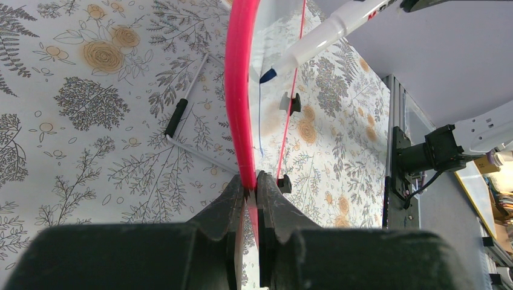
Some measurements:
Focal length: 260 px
does the gripper need to shift left to line up with the marker at (357, 11)
Answer: no
